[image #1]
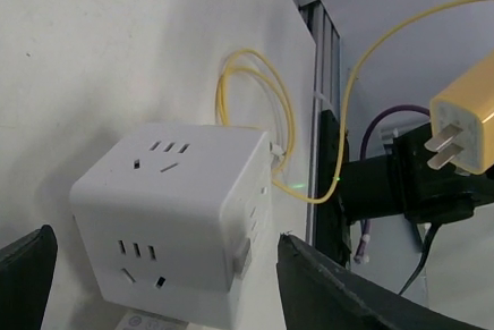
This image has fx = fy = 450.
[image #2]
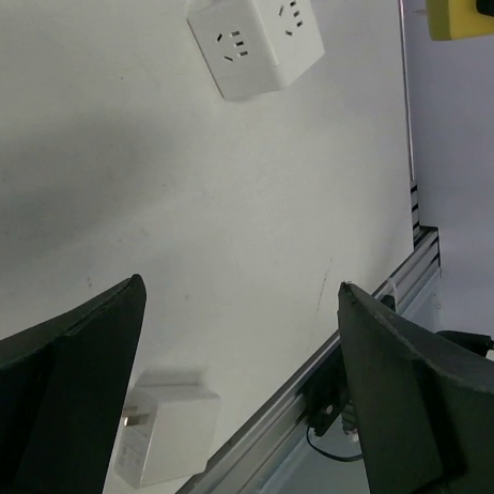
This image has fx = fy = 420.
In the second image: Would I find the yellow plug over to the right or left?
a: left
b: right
b: right
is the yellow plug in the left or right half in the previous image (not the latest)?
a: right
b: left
a: right
